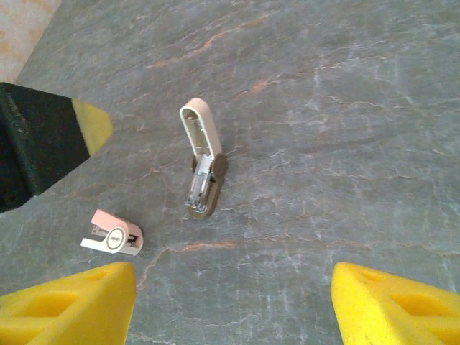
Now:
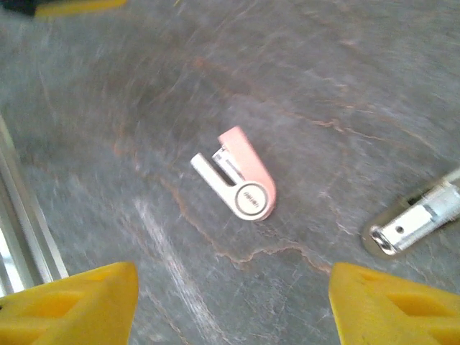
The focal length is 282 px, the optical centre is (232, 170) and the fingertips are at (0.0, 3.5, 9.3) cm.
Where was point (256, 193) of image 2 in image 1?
[117, 233]
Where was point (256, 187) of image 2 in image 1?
[115, 230]
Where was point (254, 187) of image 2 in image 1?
[114, 231]
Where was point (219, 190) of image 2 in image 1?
[98, 247]
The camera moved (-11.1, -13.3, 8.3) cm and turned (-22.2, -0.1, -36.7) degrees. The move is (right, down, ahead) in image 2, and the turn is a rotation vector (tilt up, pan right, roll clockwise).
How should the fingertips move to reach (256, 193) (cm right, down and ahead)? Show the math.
In image 1: (117, 233)
Lens distortion: small
Without the rotation = (117, 233) rotated by (22.2, 0.1, 36.7) degrees = (133, 45)
Disparity in y = 45 - 193 = -148 px
Pixels from centre = 45 - 170 = -125 px
Depth = (focal length * move down - pixels from centre * move ahead) / disparity = (282 * (-13.3) - (-125) * 8.3) / (-148) = (-3750.6 - (-1037.5)) / (-148) = -2713.1 / (-148) = 18.3 cm
Right of the camera = (x - centre x) * depth / focal length = (256 - 232) * 18.3 / 282 = 1.6 cm
Down from the camera = (y - centre y) * depth / focal length = (193 - 170) * 18.3 / 282 = 1.5 cm
Offset = (right, down, depth) - fingertips = (1.6, 1.5, 18.3) - (0.0, 3.5, 9.3) = (1.6, -2.0, 9.0) cm
Is that point where the fingertips would close? no
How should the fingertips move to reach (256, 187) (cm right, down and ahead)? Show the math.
In image 1: (115, 230)
Lens distortion: small
Without the rotation = (115, 230) rotated by (22.2, 0.1, 36.7) degrees = (132, 41)
Disparity in y = 41 - 187 = -146 px
Pixels from centre = 41 - 170 = -129 px
Depth = (focal length * move down - pixels from centre * move ahead) / disparity = (282 * (-13.3) - (-129) * 8.3) / (-146) = (-3750.6 - (-1070.7)) / (-146) = -2679.9 / (-146) = 18.4 cm
Right of the camera = (x - centre x) * depth / focal length = (256 - 232) * 18.4 / 282 = 1.6 cm
Down from the camera = (y - centre y) * depth / focal length = (187 - 170) * 18.4 / 282 = 1.1 cm
Offset = (right, down, depth) - fingertips = (1.6, 1.1, 18.4) - (0.0, 3.5, 9.3) = (1.6, -2.4, 9.1) cm
Is that point where the fingertips would close? no
